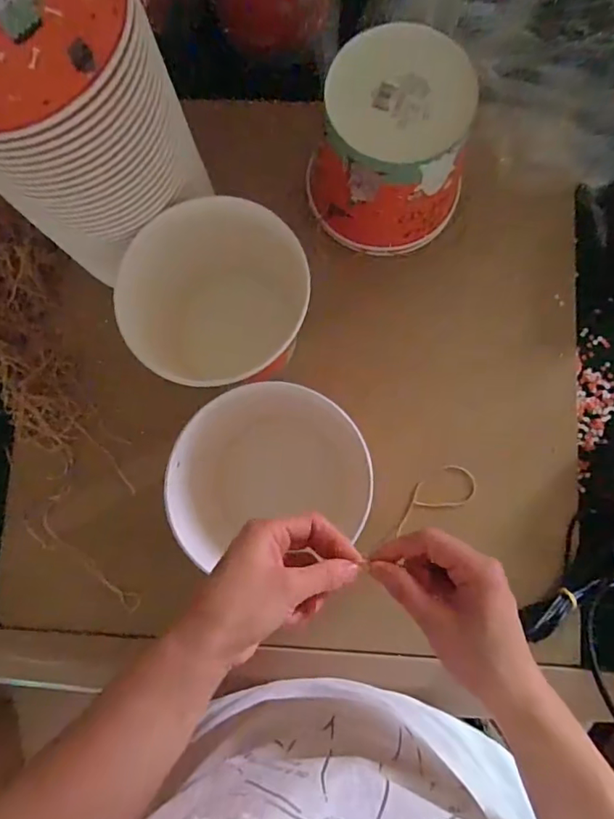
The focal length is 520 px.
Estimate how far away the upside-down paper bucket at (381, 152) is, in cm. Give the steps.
Endpoints: (419, 23), (372, 254)
True size ≈ 22.7 cm
Apparent size = √((419 - 372)² + (254 - 23)²) = 236 px
Distance = focal length · true size / apparent size = 520 · 22.7 / 236 = 50.0 cm
